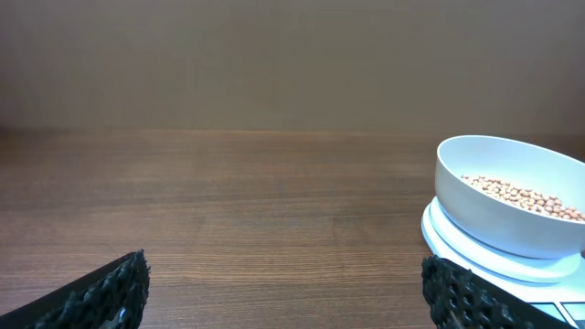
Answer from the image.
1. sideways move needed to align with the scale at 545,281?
Relative to the jaws, the side-to-side position of the scale at 545,281 is 9.2 in right.
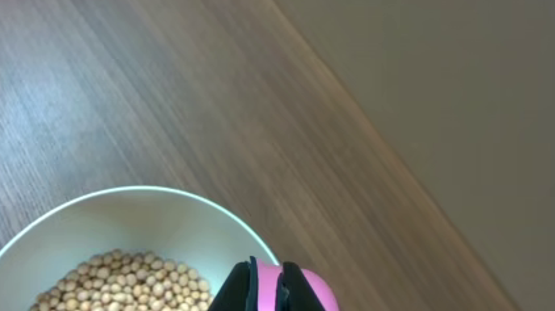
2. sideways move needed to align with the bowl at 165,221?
Relative to the jaws, the side-to-side position of the bowl at 165,221 is 2.6 in left.
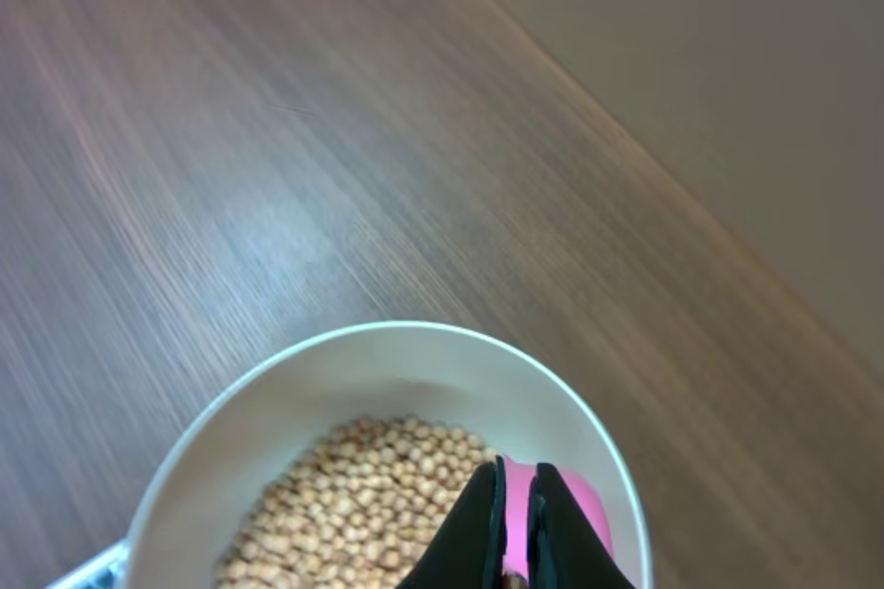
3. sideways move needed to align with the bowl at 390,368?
Relative to the jaws, the side-to-side position of the bowl at 390,368 is 2.2 in left.
